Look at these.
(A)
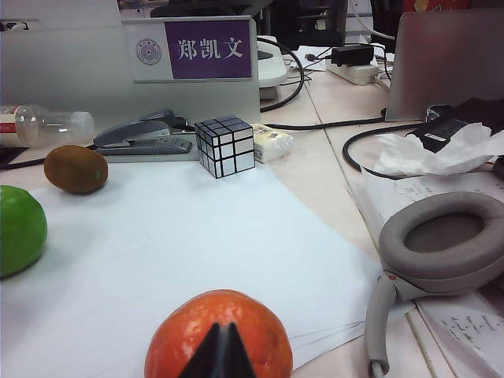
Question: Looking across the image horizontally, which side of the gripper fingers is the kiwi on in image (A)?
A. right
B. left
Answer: B. left

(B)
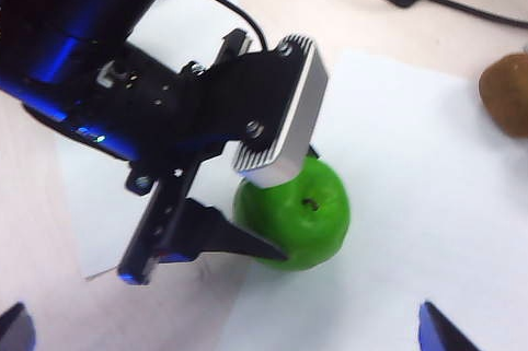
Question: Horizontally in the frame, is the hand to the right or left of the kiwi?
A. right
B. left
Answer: B. left

